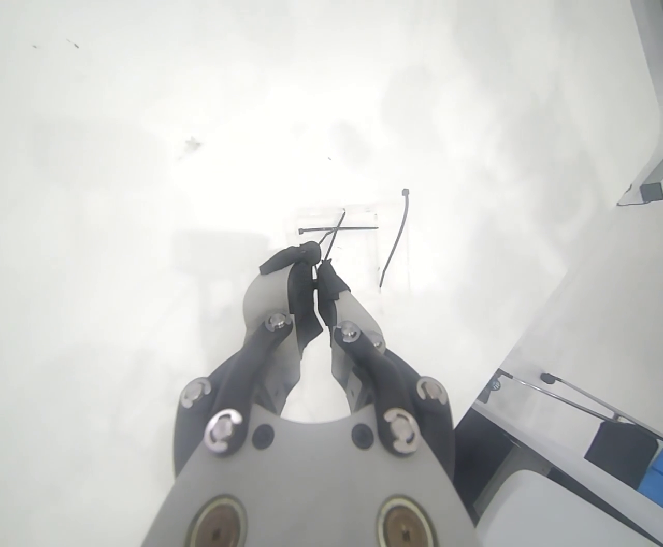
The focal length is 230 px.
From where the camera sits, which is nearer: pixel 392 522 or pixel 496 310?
pixel 392 522

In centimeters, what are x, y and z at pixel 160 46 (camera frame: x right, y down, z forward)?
(-10.9, -15.4, 15.8)

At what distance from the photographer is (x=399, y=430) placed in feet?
0.19

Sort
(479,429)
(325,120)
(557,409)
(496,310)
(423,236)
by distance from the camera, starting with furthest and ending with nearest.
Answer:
(557,409)
(479,429)
(496,310)
(423,236)
(325,120)

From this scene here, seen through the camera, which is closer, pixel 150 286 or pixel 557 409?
pixel 150 286

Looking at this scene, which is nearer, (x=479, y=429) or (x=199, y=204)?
(x=199, y=204)

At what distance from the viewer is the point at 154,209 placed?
0.17 metres

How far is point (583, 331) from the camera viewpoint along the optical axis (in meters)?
1.48

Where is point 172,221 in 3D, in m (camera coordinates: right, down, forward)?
(-0.111, -0.038, 0.175)

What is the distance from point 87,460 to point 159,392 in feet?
0.23

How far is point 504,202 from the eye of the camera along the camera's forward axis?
26.7 cm

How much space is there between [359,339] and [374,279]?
155 millimetres

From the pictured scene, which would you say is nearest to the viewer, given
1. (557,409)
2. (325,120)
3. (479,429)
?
(325,120)

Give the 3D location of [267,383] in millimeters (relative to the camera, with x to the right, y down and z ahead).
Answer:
(-18, 39, 80)

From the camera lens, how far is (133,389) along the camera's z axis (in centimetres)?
18.2

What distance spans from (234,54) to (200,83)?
1.34 inches

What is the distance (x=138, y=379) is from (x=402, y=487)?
0.21 m

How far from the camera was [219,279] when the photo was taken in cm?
19.0

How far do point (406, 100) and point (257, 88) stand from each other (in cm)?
13.6

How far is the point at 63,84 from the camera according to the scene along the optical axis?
147 millimetres

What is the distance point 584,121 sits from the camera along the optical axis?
0.28 m

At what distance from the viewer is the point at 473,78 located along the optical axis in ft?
0.76

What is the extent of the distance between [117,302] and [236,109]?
0.560 ft
